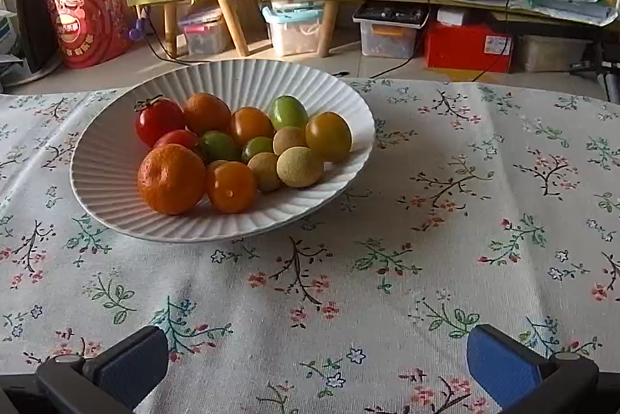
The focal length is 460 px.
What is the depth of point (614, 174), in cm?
30.5
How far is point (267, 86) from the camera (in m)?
0.360
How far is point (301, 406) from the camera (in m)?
0.201
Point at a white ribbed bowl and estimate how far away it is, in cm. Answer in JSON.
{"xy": [110, 146], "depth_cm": 30.5}
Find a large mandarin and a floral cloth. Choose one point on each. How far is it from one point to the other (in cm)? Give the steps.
Large mandarin: pixel (171, 178), depth ≈ 24.6 cm
Floral cloth: pixel (507, 234), depth ≈ 26.5 cm
Offset in the image plane ≈ 19.9 cm
Depth offset = 26.5 − 24.6 = 1.9 cm
Straight-line distance = √(offset in the image plane² + depth offset²) = √(19.9² + 1.9²) = 20.0 cm
